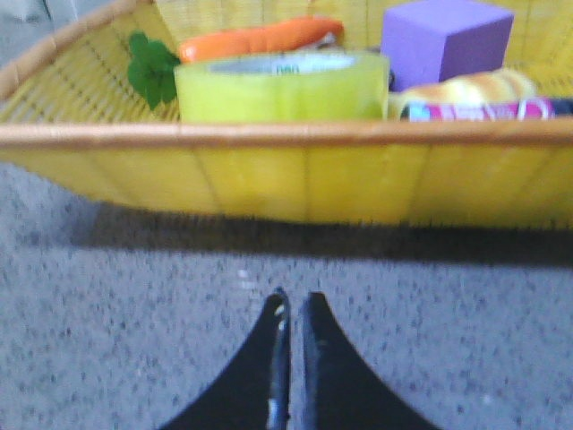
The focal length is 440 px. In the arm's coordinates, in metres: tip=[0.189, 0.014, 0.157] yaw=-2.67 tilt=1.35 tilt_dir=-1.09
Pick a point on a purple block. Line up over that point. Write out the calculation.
Purple block: pixel (436, 40)
Going straight down, the gripper lands at: (301, 428)
Gap right in the image ≈ 0.097 m
Gap up in the image ≈ 0.206 m
Image right, in the arm's axes = (cos(yaw), sin(yaw)) = (cos(-2.67), sin(-2.67)) = (-0.891, -0.454)
Image up, in the arm's axes = (-sin(yaw), cos(yaw)) = (0.454, -0.891)
Move = gap right × image right + gap up × image up = 0.097 × (-0.891, -0.454) + 0.206 × (0.454, -0.891) = (0.007, -0.228) m
Target = tip + move = (0.189, 0.014) + (0.007, -0.228) = (0.196, -0.214) m
Length of the move = √(0.007² + (-0.228)²) = 0.228 m
Lined up to begin with (within 0.02 m)? 0.228 ≥ 0.02, so no
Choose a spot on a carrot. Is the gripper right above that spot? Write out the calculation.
Carrot: pixel (295, 33)
Going straight down, the gripper lands at: (301, 428)
Gap right in the image ≈ 0.011 m
Gap up in the image ≈ 0.299 m
Image right, in the arm's axes = (cos(yaw), sin(yaw)) = (cos(-2.67), sin(-2.67)) = (-0.891, -0.454)
Image up, in the arm's axes = (-sin(yaw), cos(yaw)) = (0.454, -0.891)
Move = gap right × image right + gap up × image up = 0.011 × (-0.891, -0.454) + 0.299 × (0.454, -0.891) = (0.126, -0.271) m
Target = tip + move = (0.189, 0.014) + (0.126, -0.271) = (0.315, -0.257) m
Length of the move = √(0.126² + (-0.271)²) = 0.299 m
Lined up (within 0.02 m)? 0.299 ≥ 0.02, so no
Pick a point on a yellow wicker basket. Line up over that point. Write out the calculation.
Yellow wicker basket: pixel (76, 125)
Going straight down, the gripper lands at: (301, 428)
Gap right in the image ≈ -0.080 m
Gap up in the image ≈ 0.081 m
Image right, in the arm's axes = (cos(yaw), sin(yaw)) = (cos(-2.67), sin(-2.67)) = (-0.891, -0.454)
Image up, in the arm's axes = (-sin(yaw), cos(yaw)) = (0.454, -0.891)
Move = gap right × image right + gap up × image up = -0.080 × (-0.891, -0.454) + 0.081 × (0.454, -0.891) = (0.108, -0.036) m
Target = tip + move = (0.189, 0.014) + (0.108, -0.036) = (0.297, -0.022) m
Length of the move = √(0.108² + (-0.036)²) = 0.114 m
Lined up to begin with (within 0.02 m)? 0.114 ≥ 0.02, so no
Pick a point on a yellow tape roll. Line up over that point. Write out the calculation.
Yellow tape roll: pixel (333, 85)
Going straight down, the gripper lands at: (301, 428)
Gap right in the image ≈ 0.023 m
Gap up in the image ≈ 0.109 m
Image right, in the arm's axes = (cos(yaw), sin(yaw)) = (cos(-2.67), sin(-2.67)) = (-0.891, -0.454)
Image up, in the arm's axes = (-sin(yaw), cos(yaw)) = (0.454, -0.891)
Move = gap right × image right + gap up × image up = 0.023 × (-0.891, -0.454) + 0.109 × (0.454, -0.891) = (0.029, -0.108) m
Target = tip + move = (0.189, 0.014) + (0.029, -0.108) = (0.218, -0.094) m
Length of the move = √(0.029² + (-0.108)²) = 0.112 m
Lined up to begin with (within 0.02 m)? 0.112 ≥ 0.02, so no
